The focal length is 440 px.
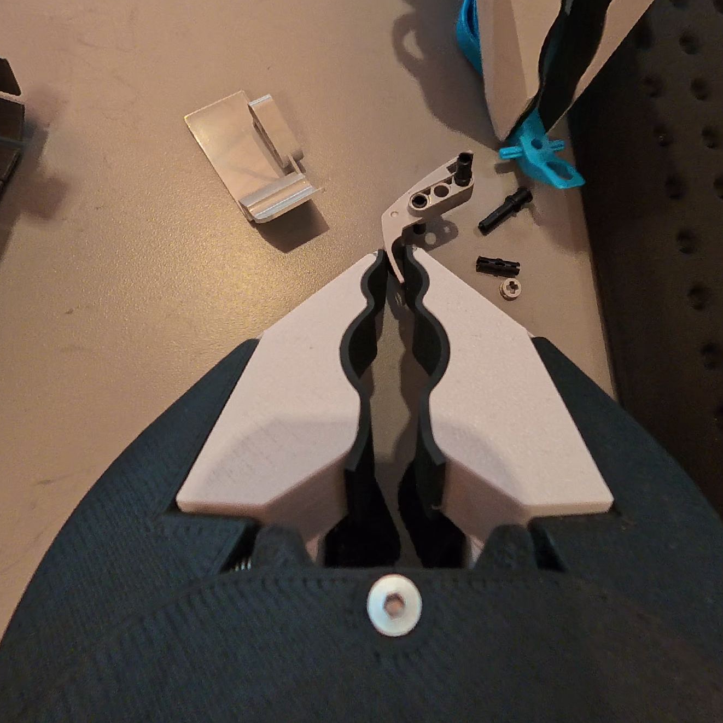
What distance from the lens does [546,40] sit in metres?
0.12

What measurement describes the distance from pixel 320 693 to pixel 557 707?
0.02 m

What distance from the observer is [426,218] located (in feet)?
0.45

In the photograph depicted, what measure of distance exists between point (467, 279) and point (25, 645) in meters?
0.14

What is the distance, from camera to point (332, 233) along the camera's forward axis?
0.512 ft

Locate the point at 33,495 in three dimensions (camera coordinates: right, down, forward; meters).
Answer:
(-0.094, 0.036, 0.143)

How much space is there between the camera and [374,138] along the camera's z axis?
0.16 m

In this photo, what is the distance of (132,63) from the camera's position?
0.489 feet

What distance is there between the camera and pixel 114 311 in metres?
0.15

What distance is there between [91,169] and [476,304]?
13.5 cm

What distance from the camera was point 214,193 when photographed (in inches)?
5.97

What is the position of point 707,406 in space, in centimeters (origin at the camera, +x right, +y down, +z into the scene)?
(12.3, 1.4, 14.9)

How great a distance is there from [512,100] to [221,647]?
0.537ft

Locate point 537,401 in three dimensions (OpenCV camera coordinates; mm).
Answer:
(33, 6, 79)

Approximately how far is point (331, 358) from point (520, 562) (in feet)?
0.16

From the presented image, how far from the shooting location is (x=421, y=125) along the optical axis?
16.1cm

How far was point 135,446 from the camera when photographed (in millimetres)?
78

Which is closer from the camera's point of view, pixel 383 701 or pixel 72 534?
pixel 383 701

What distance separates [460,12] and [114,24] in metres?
0.13
